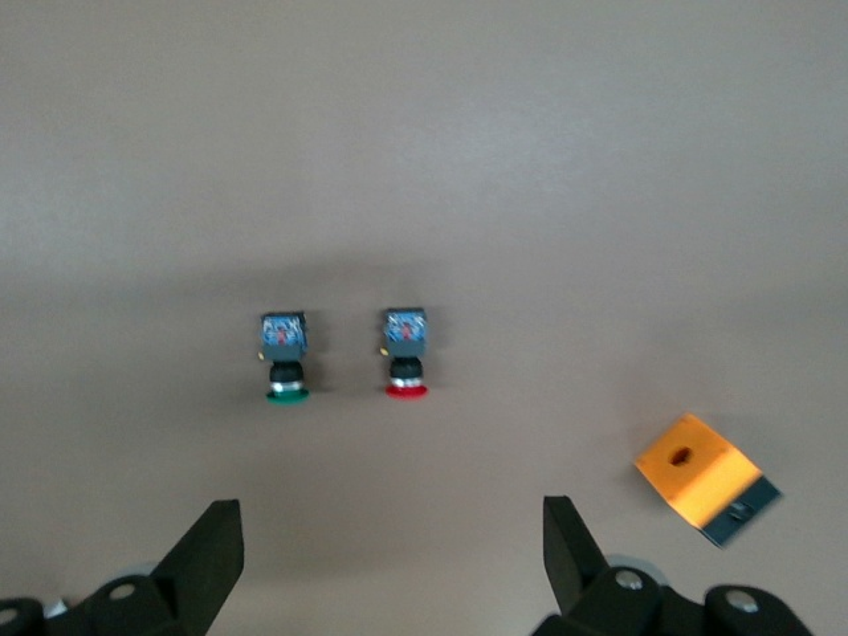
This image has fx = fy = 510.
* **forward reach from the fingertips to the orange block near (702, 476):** 9.7 in
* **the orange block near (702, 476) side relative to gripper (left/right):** right
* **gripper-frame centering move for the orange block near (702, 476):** right: 9.5 in / down: 3.9 in
